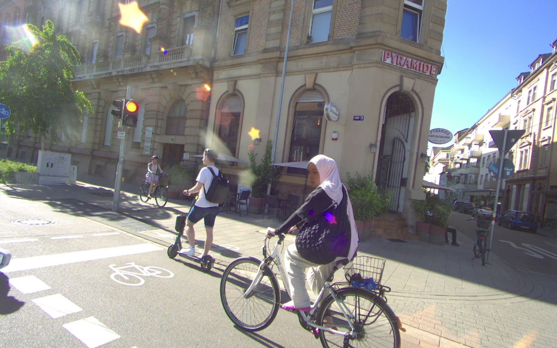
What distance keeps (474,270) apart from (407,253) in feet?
4.94

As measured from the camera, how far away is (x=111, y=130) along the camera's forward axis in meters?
19.2

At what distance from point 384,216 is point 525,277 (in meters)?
3.70

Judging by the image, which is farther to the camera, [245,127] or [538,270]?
[245,127]

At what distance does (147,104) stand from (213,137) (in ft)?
19.4

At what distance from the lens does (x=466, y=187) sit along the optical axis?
5040 centimetres

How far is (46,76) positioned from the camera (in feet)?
42.2

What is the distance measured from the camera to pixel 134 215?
8.22 metres

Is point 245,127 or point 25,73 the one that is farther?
point 25,73

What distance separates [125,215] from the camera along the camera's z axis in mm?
8171

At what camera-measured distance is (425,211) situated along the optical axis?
1003cm

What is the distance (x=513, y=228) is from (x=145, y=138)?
26325 millimetres

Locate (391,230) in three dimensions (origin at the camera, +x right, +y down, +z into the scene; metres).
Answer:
(3.90, 1.62, 9.96)

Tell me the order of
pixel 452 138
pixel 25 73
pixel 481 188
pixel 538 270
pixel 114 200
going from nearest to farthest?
pixel 538 270 → pixel 114 200 → pixel 452 138 → pixel 25 73 → pixel 481 188

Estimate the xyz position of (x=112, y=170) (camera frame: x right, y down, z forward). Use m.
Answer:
(-10.32, -0.66, 17.72)

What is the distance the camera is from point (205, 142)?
1400 centimetres

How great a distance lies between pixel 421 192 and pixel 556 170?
74.9 ft

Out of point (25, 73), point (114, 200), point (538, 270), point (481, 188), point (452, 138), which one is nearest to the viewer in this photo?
point (538, 270)

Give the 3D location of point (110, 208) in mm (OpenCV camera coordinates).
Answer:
(-5325, 798, 8980)

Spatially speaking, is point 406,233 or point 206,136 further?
point 206,136

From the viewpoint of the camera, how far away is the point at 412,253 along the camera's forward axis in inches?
305

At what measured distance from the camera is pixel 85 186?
542 inches

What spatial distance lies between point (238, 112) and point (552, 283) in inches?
469
